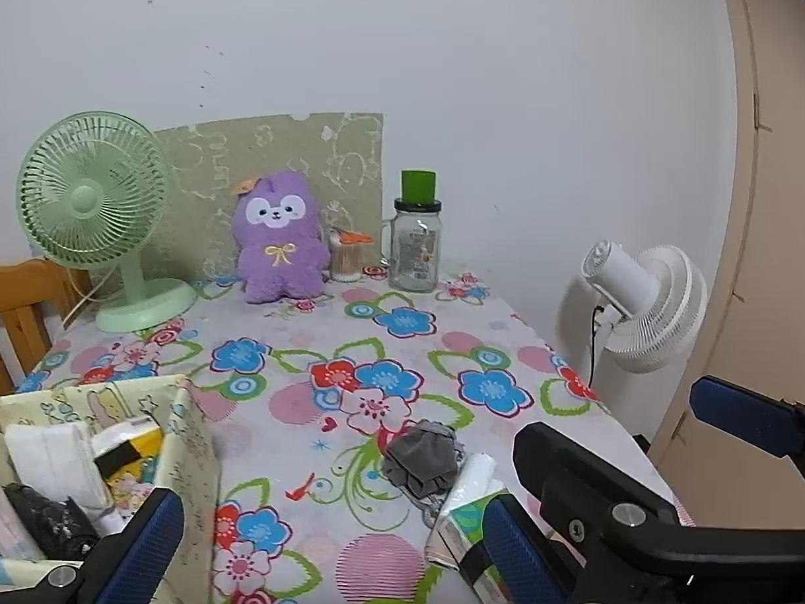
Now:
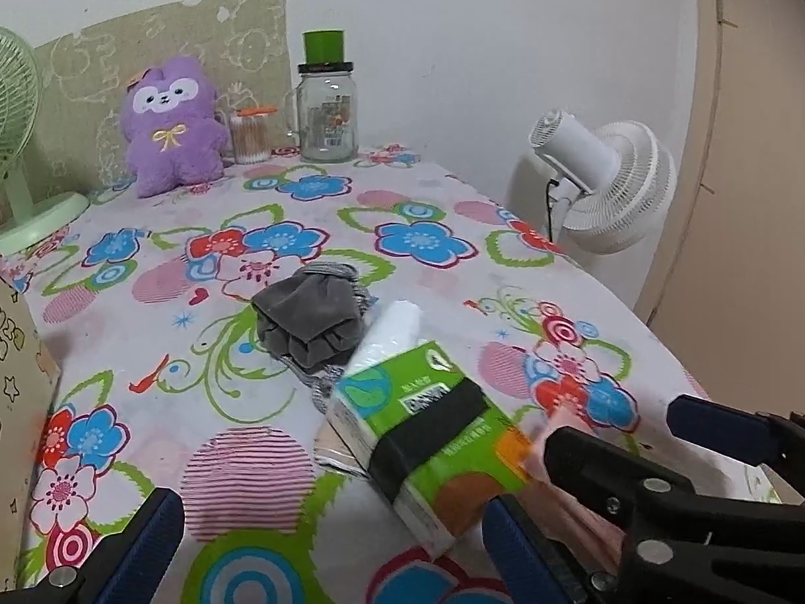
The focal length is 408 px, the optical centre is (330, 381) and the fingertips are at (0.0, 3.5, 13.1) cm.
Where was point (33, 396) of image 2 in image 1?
[212, 494]
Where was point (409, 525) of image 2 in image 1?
[481, 597]
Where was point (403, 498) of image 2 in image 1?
[481, 580]
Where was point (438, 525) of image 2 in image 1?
[499, 595]
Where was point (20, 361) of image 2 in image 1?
[208, 469]
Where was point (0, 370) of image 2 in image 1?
[202, 478]
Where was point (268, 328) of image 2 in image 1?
[395, 467]
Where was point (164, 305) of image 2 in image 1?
[301, 428]
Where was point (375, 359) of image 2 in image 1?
[469, 498]
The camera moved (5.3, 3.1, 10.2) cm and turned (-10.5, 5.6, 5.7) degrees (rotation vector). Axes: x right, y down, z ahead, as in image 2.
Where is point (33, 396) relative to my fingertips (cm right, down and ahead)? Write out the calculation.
In image 1: (212, 494)
Lens distortion: too large to triangulate
Depth by eye ≈ 17.4 cm
Right of the camera ≈ -15.7 cm
Down from the camera ≈ 0.8 cm
Offset = (right, down, depth) − fingertips = (-15.7, 0.8, 17.4) − (0.0, 3.5, 13.1) = (-15.7, -2.7, 4.3) cm
Would closing now pinch that exact spot? no
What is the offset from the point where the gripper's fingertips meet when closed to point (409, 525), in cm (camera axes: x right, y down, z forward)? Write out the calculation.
In image 1: (481, 597)
Lens distortion: too large to triangulate
Depth by eye ≈ 13.7 cm
Right of the camera ≈ 2.8 cm
Down from the camera ≈ 5.1 cm
Offset = (right, down, depth) − fingertips = (2.8, 5.1, 13.7) − (0.0, 3.5, 13.1) = (2.8, 1.6, 0.6) cm
Would closing now pinch that exact spot? maybe
